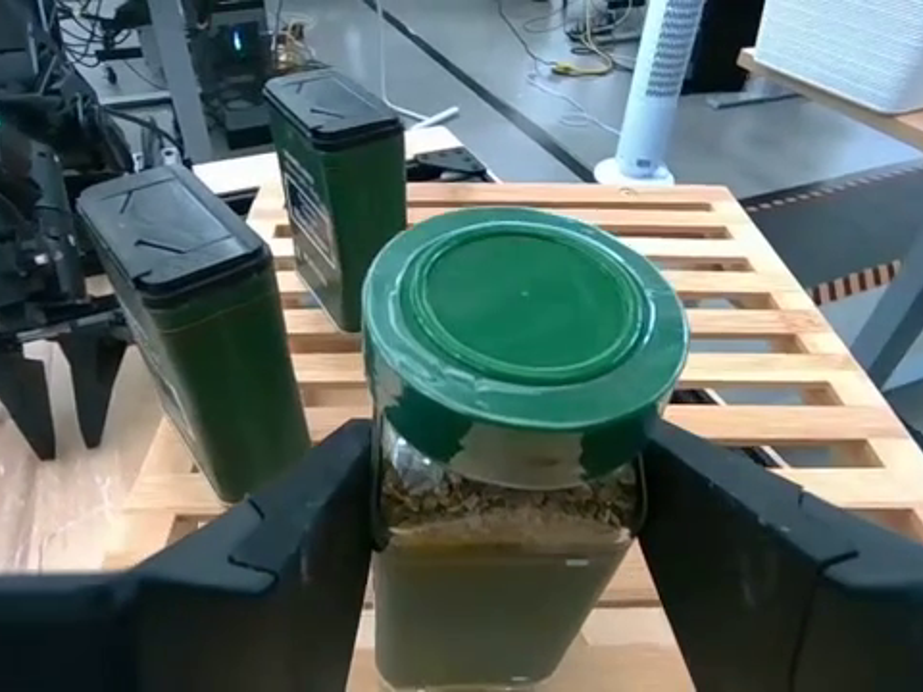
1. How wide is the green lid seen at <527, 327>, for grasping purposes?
about 0.041 m
